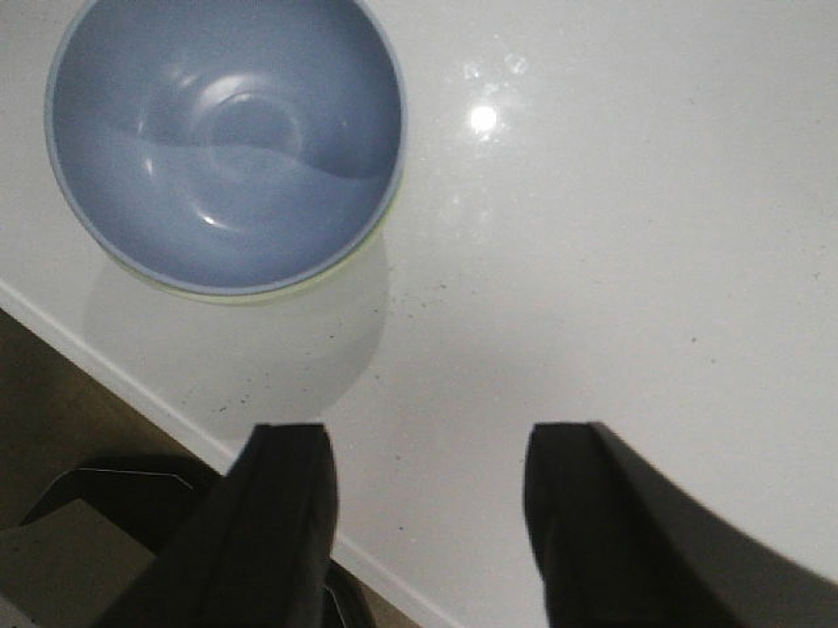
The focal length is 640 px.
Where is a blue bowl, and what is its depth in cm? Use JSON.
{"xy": [224, 138], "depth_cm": 31.0}
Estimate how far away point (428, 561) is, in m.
0.276
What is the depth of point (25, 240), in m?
0.310
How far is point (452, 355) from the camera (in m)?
0.301
